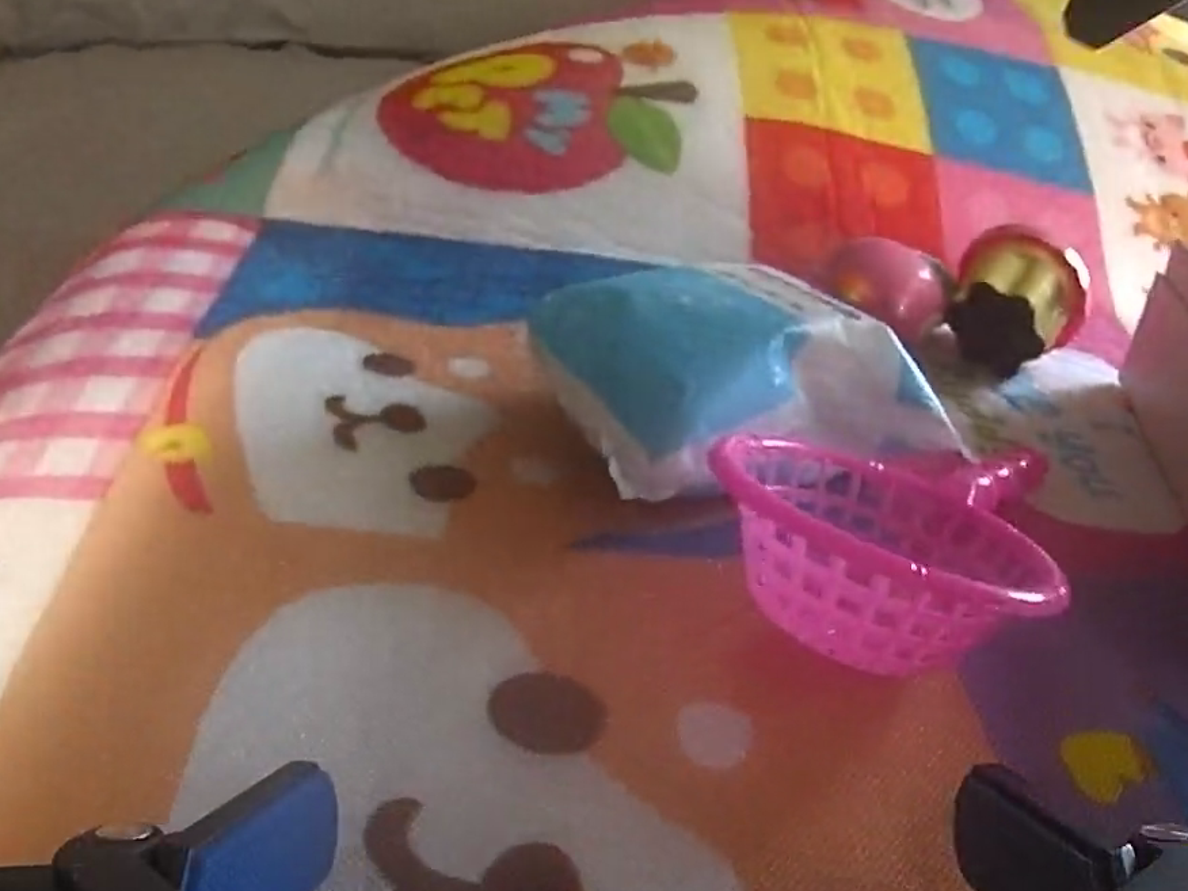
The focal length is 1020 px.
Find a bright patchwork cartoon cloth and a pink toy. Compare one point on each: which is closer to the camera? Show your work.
Bright patchwork cartoon cloth: at (271, 497), depth: about 23.3 cm
Pink toy: at (882, 277), depth: about 35.4 cm
Compare the depths: 23.3 < 35.4
Closer: bright patchwork cartoon cloth
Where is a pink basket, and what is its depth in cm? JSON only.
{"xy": [890, 570], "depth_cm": 18.2}
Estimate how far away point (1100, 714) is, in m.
0.216
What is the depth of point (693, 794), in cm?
18.2
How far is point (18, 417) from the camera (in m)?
0.245
